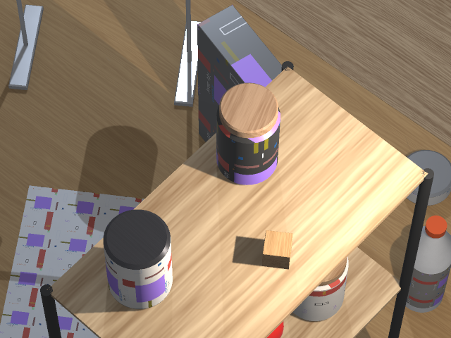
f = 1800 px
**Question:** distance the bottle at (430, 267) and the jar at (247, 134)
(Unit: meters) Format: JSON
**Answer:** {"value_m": 0.65}

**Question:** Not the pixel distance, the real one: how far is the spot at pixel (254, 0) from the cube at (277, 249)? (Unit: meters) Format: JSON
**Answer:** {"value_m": 1.90}

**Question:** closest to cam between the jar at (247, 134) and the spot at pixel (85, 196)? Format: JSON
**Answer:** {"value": "jar at (247, 134)"}

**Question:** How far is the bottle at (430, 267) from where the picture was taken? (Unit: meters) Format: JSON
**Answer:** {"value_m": 2.59}

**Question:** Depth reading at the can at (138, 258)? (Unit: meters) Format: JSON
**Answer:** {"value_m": 1.96}

